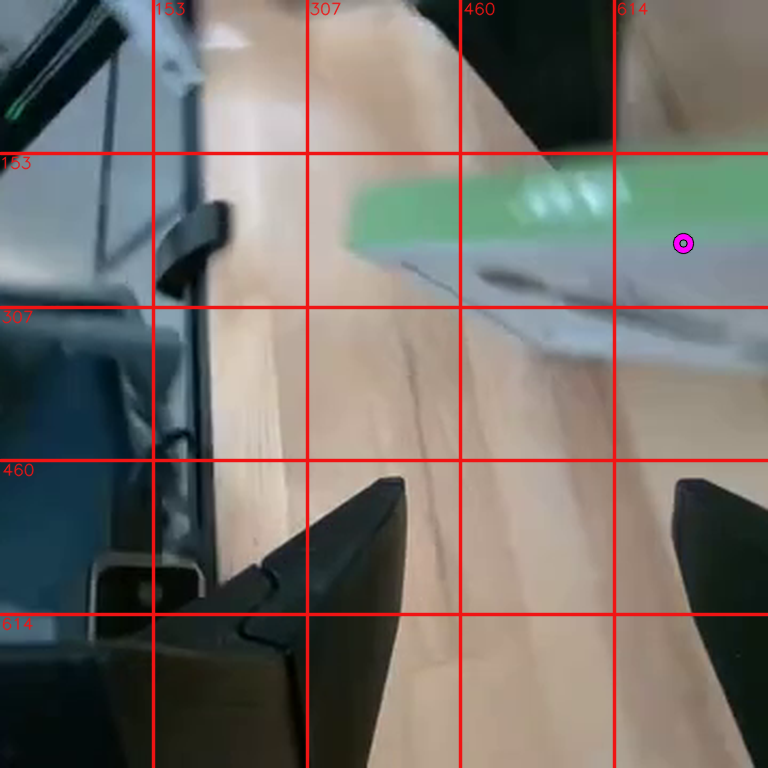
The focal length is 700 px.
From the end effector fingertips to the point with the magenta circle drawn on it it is 2 inches.
